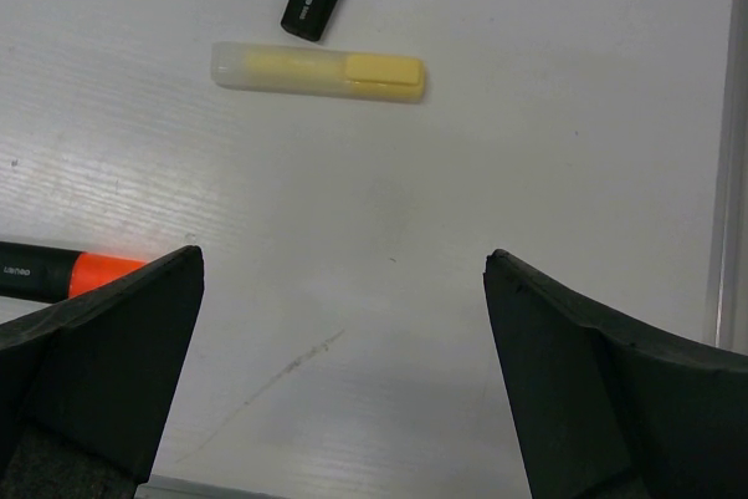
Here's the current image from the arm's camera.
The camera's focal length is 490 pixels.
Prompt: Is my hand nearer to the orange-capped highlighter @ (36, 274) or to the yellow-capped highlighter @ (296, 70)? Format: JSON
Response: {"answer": "yellow-capped highlighter"}

